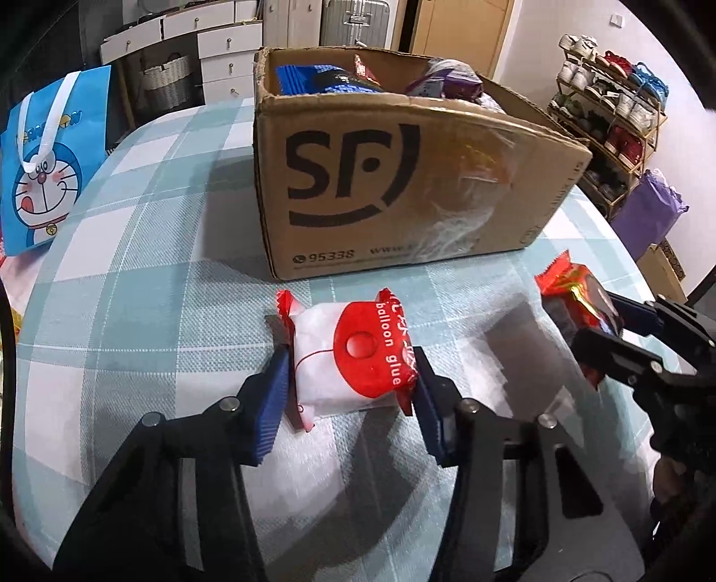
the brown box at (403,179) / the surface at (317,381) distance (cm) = 9.5
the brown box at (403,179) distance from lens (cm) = 11.5
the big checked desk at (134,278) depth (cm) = 15.2
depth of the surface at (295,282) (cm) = 16.4
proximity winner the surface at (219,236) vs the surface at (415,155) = surface at (415,155)
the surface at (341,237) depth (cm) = 13.9
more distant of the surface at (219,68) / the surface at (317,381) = surface at (219,68)
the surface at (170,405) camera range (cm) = 11.2
